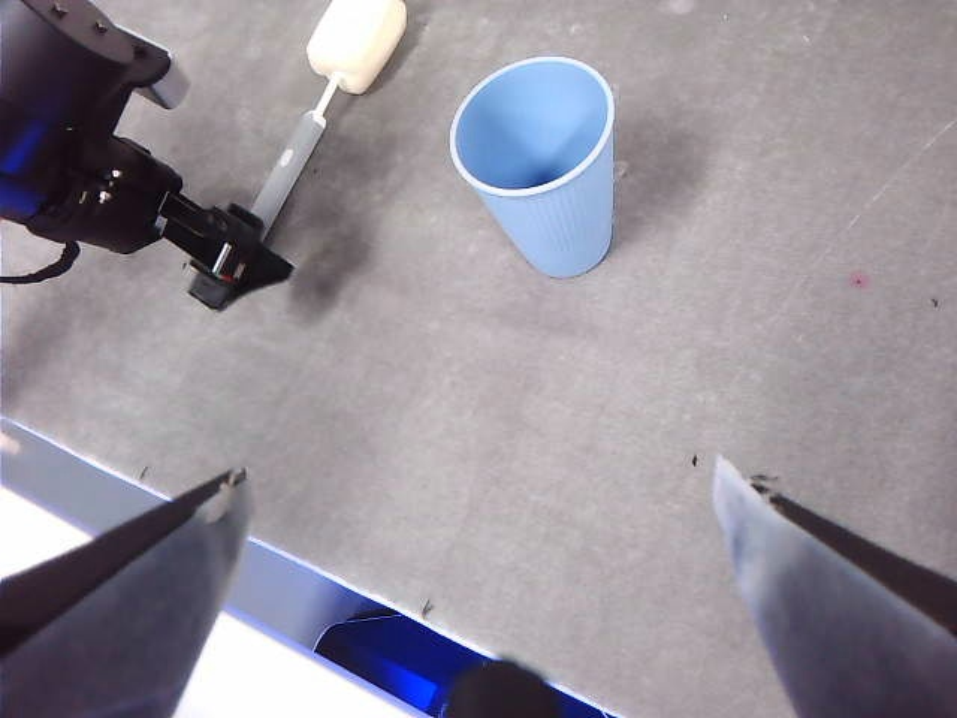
Judging by the wrist camera, the tool tip reaches alignment with the slim grey handle by moving up.
The approach depth from the fingertips to the slim grey handle is about 40.7 centimetres.
The left/right displacement of the slim grey handle relative to the tool tip is 13.8 centimetres left.
